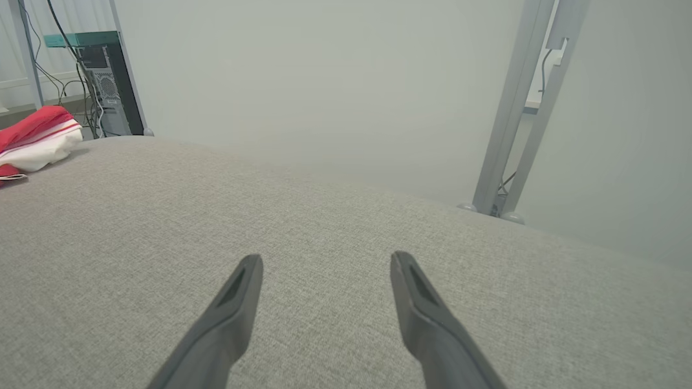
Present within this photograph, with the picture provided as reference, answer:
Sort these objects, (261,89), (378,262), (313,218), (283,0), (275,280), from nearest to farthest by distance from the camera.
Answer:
(275,280), (378,262), (313,218), (283,0), (261,89)

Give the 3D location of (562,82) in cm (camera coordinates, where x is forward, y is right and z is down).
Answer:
(46.3, 29.9, -15.5)

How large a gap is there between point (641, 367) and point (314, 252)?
0.175 metres

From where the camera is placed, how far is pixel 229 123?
0.788 m

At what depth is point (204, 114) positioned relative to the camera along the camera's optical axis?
822mm

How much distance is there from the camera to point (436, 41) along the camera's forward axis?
0.508m

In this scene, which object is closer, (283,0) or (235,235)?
(235,235)

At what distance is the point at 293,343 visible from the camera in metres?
0.143

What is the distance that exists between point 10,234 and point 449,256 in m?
0.324

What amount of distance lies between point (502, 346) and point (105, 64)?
1.560 meters

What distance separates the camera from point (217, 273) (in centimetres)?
18.5

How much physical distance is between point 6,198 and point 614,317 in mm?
479

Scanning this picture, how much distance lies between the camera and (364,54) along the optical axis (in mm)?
567

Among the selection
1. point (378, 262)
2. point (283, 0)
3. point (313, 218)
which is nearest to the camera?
point (378, 262)

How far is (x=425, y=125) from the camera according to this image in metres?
0.566

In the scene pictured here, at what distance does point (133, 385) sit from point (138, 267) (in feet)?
0.274

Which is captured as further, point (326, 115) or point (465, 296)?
point (326, 115)

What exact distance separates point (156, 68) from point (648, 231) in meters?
1.094

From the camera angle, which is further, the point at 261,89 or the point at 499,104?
the point at 261,89

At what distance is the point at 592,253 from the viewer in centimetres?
25.3

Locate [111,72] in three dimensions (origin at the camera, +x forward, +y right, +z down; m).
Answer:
(1.189, -0.929, -0.488)

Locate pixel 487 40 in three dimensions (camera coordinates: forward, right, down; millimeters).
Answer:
(478, 201, -221)

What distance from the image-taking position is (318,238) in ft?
0.744
